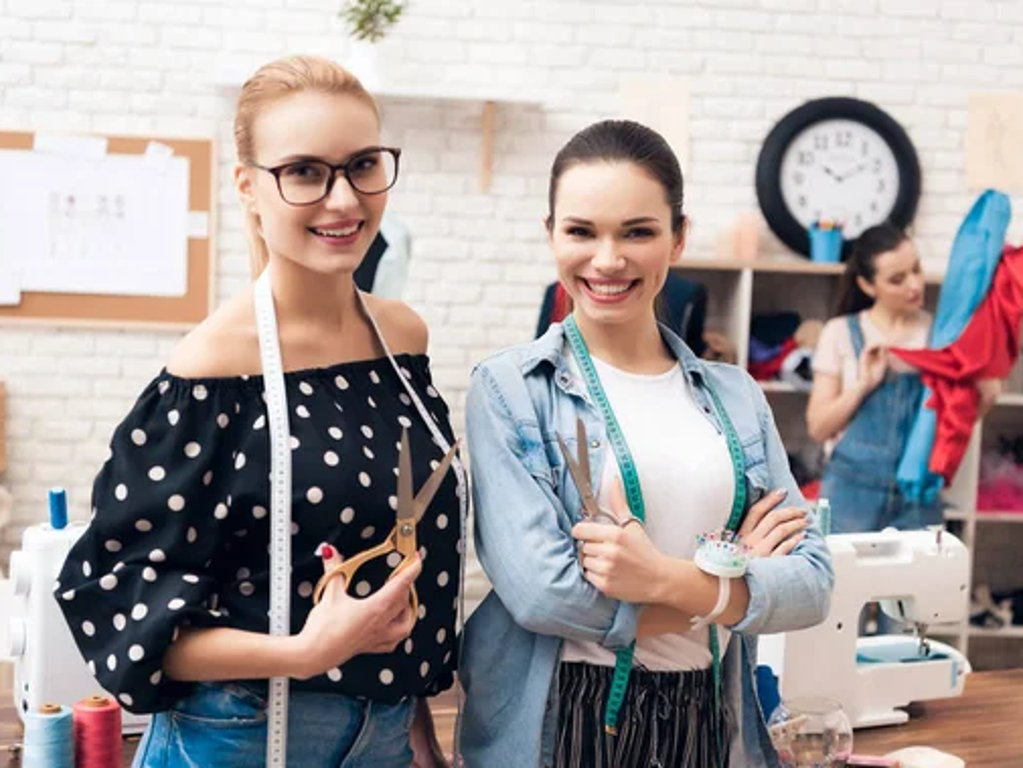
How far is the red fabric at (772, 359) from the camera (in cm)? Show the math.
Endpoints: (751, 347), (797, 347)
Actual size ~ 17.9 cm
Apparent size = 797 - 751 = 46 px
Focal length ~ 1350 px
Depth = focal length * actual size / apparent size = 1350 * 17.9 / 46 = 525.3 cm
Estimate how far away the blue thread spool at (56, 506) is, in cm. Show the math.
Endpoints: (56, 487), (59, 529)
Actual size ~ 6.3 cm
Apparent size = sqrt((59 - 56)**2 + (529 - 487)**2) = 42 px
Depth = focal length * actual size / apparent size = 1350 * 6.3 / 42 = 202.5 cm
